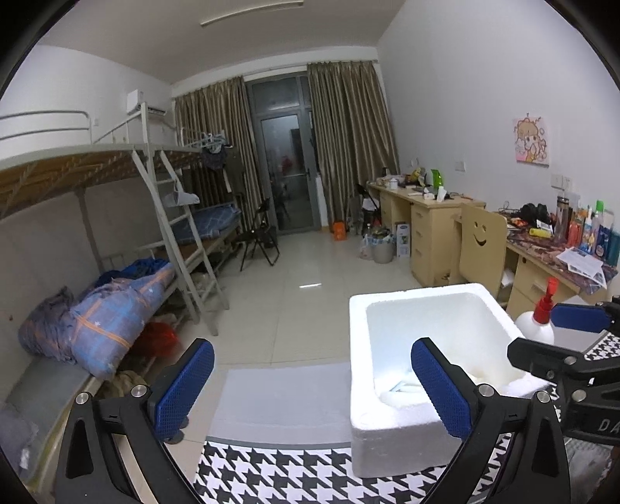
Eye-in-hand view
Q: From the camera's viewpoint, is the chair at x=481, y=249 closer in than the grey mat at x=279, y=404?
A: no
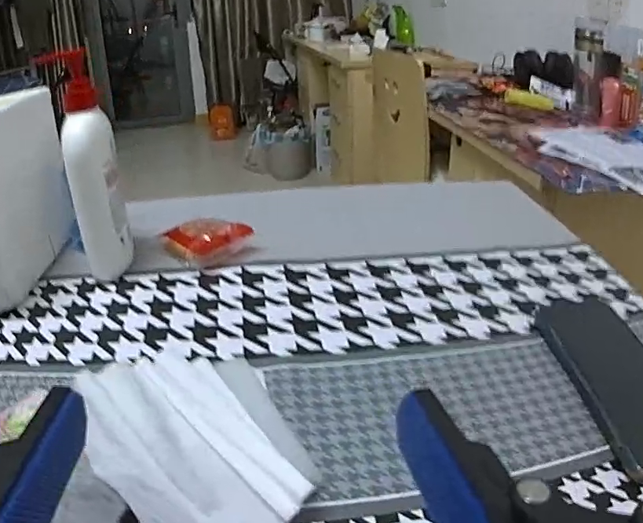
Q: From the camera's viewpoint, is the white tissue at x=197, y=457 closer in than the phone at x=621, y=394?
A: yes
